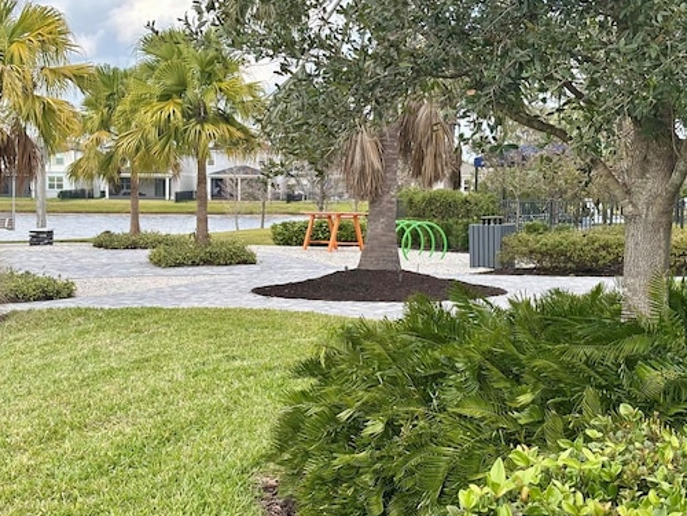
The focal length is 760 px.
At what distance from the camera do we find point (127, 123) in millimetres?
15580

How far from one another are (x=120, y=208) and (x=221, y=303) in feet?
108

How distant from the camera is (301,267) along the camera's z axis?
14090 mm

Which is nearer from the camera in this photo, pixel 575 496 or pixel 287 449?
pixel 575 496

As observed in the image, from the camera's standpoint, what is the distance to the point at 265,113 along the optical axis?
3.65 m

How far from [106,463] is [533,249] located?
1051 cm

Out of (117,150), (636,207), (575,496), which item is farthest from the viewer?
(117,150)

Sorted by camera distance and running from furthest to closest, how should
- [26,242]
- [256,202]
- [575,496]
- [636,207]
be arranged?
[256,202], [26,242], [636,207], [575,496]

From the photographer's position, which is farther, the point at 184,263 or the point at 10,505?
the point at 184,263

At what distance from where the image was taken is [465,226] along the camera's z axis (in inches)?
745

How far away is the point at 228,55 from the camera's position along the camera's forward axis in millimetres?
3912

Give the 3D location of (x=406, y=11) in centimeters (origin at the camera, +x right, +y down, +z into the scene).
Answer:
(25, -99, 308)

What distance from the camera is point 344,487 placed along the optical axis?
271 centimetres

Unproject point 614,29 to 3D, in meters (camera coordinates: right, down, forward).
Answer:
(1.16, -0.98, 3.31)

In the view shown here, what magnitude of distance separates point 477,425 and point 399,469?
0.31m

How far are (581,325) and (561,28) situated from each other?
1145mm

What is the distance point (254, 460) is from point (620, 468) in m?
2.14

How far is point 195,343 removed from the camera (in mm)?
6460

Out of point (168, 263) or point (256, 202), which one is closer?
point (168, 263)

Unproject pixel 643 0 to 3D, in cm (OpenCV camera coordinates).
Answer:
(110, -95, 285)

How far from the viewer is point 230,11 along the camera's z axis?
367 cm

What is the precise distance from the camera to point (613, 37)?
10.2 feet

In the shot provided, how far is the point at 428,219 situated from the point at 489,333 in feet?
56.9
